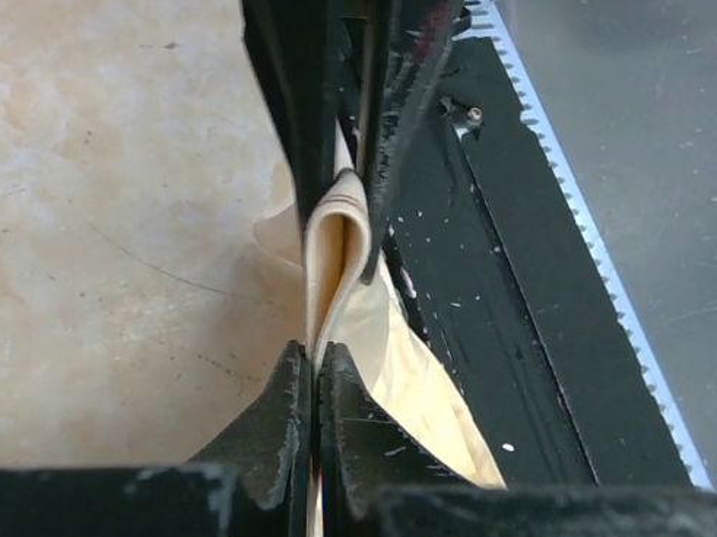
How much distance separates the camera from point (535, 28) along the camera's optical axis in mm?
437

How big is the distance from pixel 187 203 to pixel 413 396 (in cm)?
15.3

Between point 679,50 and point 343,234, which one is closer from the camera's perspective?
point 343,234

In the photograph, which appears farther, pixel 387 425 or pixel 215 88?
pixel 215 88

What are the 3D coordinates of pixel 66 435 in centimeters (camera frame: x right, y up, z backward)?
(-13.1, -7.5, -27.2)

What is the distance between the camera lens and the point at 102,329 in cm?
29.3

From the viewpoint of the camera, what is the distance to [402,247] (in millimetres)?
350

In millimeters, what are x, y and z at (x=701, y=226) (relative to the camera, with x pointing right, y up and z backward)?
(214, 26, -407)

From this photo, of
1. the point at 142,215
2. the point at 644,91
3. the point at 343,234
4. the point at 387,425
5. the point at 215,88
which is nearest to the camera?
the point at 387,425

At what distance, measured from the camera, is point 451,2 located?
12.3cm

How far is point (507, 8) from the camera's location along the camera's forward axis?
0.438 meters

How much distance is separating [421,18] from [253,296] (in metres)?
0.215

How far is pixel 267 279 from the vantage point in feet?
1.064

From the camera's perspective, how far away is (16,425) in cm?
26.8

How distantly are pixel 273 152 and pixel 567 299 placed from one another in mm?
184

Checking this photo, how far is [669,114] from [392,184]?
1.201ft

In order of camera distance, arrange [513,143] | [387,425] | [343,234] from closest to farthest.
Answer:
1. [387,425]
2. [343,234]
3. [513,143]

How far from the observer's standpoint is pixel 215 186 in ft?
1.104

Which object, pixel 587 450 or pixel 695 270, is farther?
pixel 695 270

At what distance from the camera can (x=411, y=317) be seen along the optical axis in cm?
34.0

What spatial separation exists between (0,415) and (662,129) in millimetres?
424

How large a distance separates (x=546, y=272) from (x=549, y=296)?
0.015m

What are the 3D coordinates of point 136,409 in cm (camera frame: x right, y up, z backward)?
(-10.3, -6.5, -28.4)
